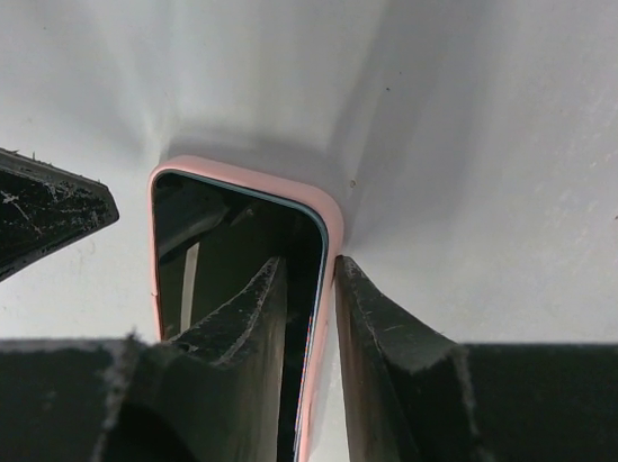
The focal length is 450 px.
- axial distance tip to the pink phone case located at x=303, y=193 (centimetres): 2
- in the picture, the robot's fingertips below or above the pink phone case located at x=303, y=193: below
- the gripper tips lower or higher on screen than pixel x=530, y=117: lower
